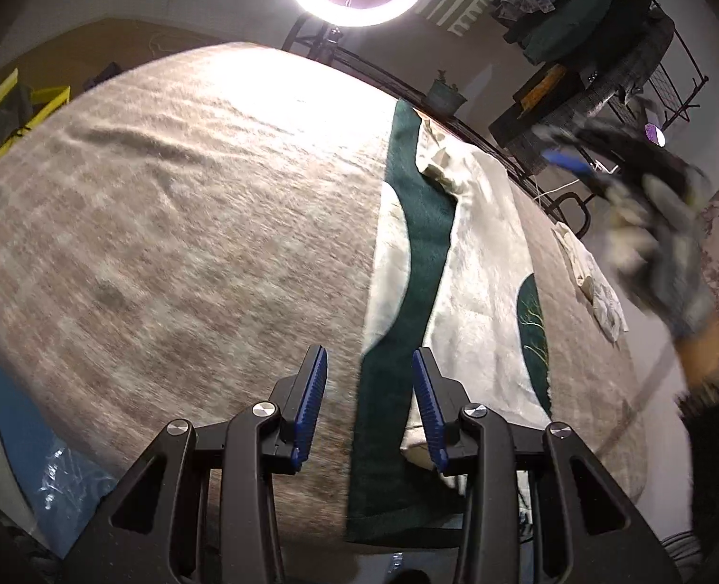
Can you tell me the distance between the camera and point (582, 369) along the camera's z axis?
0.28 m

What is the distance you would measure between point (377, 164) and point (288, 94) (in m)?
0.15

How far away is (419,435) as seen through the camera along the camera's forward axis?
14.0cm

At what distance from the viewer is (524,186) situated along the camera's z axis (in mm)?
981

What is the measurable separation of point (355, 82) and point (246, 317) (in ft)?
1.59

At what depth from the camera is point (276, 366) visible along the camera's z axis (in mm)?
136

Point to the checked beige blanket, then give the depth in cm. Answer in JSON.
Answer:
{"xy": [176, 217], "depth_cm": 14.9}

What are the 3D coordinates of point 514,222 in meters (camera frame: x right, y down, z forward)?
(0.230, -0.101, 0.382)

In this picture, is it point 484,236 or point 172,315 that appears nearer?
point 172,315

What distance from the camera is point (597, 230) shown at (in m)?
1.23

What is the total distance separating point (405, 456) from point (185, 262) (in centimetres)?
15.8

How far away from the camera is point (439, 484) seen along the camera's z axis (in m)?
0.14

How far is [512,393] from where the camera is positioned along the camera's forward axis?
199mm

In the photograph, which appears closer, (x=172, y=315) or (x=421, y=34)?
(x=172, y=315)

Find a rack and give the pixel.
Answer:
(690,105)

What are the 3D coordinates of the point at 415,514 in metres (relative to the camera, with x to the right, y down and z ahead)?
(0.029, 0.120, 0.121)

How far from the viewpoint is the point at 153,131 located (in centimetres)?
17.0

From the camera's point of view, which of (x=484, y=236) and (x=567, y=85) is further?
(x=567, y=85)

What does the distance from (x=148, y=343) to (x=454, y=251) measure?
0.24 m
